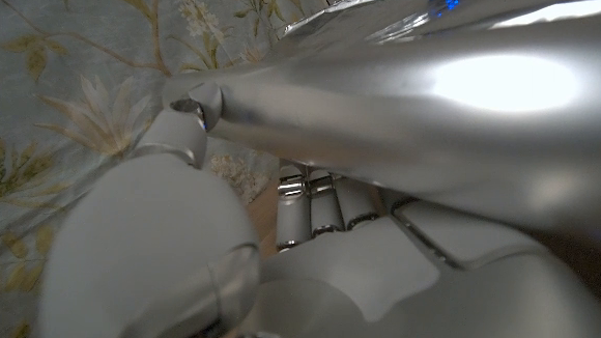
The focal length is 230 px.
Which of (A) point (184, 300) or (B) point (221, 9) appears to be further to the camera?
(B) point (221, 9)

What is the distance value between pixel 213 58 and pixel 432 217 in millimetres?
477

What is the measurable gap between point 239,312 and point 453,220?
0.061 metres

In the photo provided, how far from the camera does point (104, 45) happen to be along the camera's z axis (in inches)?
12.64

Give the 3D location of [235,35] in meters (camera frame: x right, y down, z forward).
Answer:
(-0.138, -0.259, 0.492)

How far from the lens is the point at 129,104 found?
0.334m

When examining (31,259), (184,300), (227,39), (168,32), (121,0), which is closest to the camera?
(184,300)

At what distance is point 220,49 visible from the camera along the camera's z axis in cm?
45.8

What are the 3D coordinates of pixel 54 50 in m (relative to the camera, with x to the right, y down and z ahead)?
(-0.306, -0.135, 0.284)

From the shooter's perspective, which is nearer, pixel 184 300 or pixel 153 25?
pixel 184 300

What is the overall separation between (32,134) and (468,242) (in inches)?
16.22

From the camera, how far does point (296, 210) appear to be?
0.104m

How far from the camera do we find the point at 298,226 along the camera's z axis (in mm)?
99

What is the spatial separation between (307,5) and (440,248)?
0.782 m

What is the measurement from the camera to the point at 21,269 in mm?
253

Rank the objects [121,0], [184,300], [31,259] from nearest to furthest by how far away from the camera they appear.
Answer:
[184,300] < [31,259] < [121,0]

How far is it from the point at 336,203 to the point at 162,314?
0.076 meters

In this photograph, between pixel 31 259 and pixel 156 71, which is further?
pixel 156 71

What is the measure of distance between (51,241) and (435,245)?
0.399 m

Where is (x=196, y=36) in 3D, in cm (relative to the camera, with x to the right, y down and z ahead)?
(-19.3, -22.4, 42.7)

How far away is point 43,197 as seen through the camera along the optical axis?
265mm

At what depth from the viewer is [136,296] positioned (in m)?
0.040

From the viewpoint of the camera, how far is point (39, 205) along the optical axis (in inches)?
10.36
